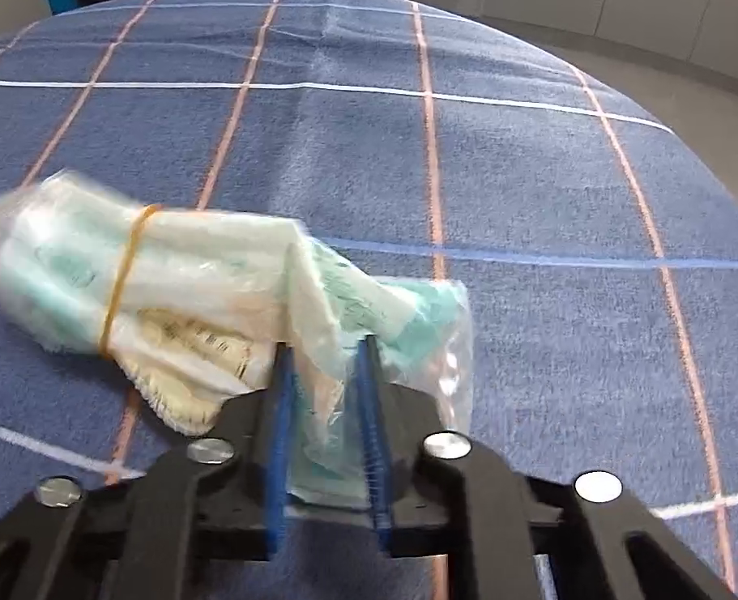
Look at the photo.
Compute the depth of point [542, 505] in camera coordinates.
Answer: It's 7.5 centimeters away.
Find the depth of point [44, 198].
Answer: Somewhere near 12.3 centimeters.
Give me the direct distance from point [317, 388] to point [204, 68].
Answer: 20.0 centimeters or so.
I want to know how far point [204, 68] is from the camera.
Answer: 23.2 centimeters or so.
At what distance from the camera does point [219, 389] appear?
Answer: It's about 12.3 centimeters away.
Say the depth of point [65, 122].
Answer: It's 20.5 centimeters away.
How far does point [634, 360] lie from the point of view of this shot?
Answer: Depth: 15.2 centimeters.
